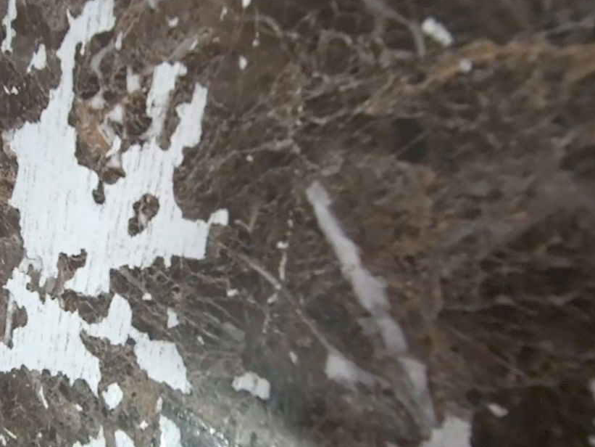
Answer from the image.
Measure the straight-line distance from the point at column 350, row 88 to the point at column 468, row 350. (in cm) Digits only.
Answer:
6.0
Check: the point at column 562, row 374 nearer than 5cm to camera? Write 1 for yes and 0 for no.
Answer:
0
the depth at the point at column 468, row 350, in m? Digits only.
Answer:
0.113
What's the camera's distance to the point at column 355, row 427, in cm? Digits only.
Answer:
12.1
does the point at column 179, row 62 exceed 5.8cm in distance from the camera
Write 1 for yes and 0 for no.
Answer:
1
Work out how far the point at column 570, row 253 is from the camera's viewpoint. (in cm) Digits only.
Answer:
10.7
